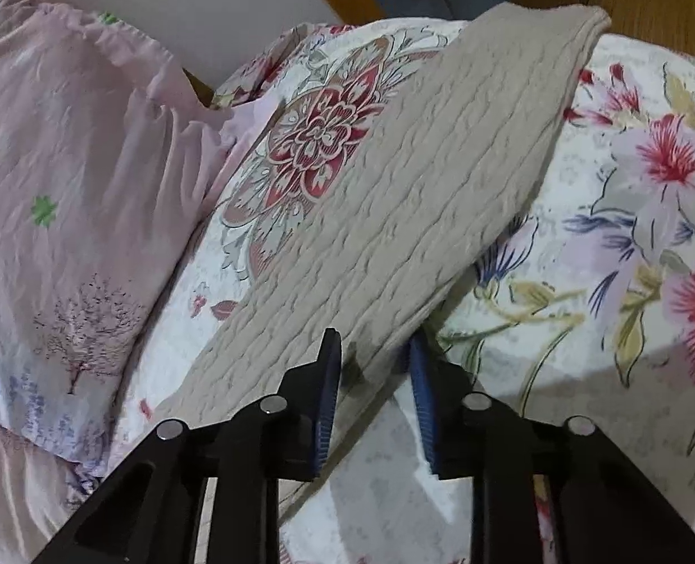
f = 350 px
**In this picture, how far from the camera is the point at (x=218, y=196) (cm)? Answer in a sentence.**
The distance between the camera and the point at (x=218, y=196) comes out to 29 centimetres.

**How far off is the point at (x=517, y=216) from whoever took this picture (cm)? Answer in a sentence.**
The picture puts the point at (x=517, y=216) at a depth of 13 centimetres.

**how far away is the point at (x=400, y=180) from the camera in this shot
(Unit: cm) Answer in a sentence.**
Along the camera's viewing axis, the point at (x=400, y=180) is 16 centimetres out.

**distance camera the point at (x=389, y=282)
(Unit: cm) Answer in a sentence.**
Looking through the camera, the point at (x=389, y=282) is about 14 centimetres away.

